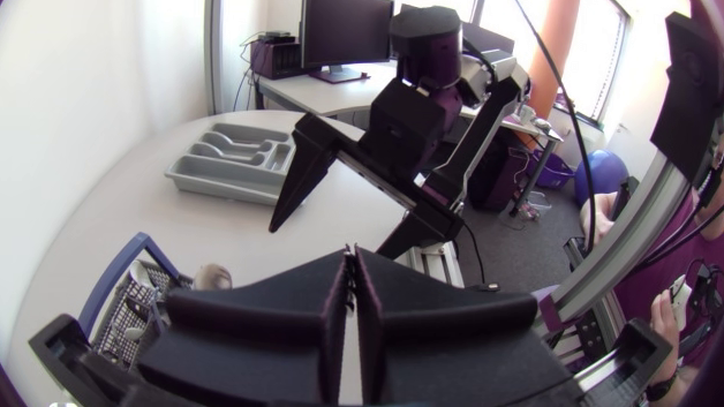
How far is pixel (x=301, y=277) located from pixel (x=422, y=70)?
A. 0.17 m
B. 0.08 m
A.
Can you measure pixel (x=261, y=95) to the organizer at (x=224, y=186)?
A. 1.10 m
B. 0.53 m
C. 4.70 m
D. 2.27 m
A.
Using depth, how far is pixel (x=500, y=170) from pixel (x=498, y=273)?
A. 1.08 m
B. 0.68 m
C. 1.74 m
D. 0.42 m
B.
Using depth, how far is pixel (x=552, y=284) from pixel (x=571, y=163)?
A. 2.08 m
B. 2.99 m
A.
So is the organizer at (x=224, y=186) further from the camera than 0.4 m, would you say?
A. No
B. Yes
B.
